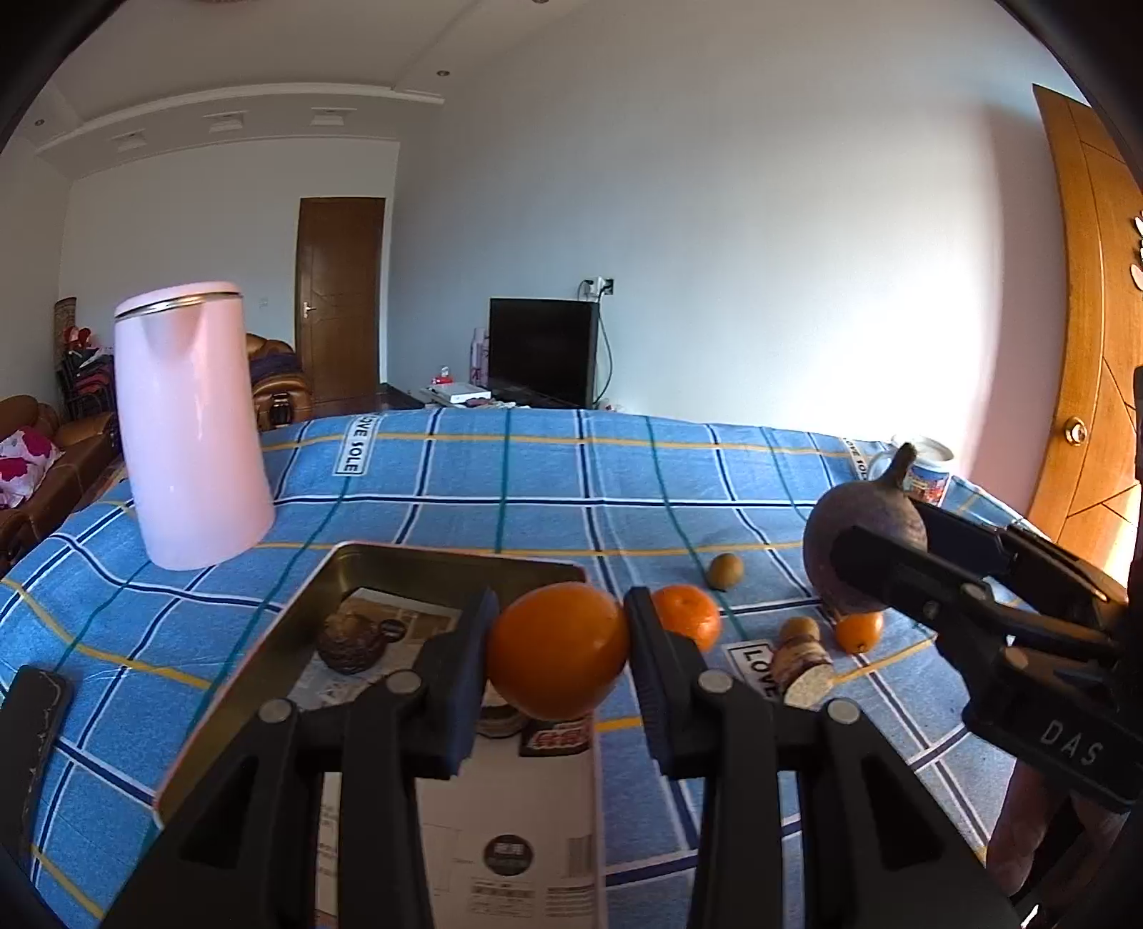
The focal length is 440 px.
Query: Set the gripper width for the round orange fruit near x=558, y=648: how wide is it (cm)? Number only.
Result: 3.3
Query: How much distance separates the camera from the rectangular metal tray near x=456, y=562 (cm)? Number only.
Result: 23.9
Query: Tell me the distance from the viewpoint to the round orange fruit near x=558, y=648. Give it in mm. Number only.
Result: 92
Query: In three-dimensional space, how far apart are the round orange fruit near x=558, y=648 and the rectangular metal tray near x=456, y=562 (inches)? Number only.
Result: 6.2
